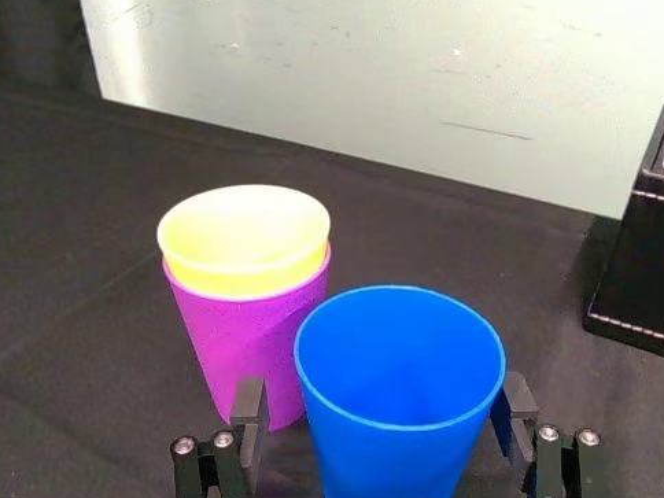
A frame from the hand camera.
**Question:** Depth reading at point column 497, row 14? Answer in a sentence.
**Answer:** It's 622 mm away.

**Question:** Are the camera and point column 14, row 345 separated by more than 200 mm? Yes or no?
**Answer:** yes

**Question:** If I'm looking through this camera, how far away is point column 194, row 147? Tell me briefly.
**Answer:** Close to 515 mm.

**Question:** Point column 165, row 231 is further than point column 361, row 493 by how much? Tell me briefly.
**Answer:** 29 mm, approximately.

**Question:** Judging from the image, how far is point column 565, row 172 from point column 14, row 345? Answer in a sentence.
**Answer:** They're about 606 mm apart.

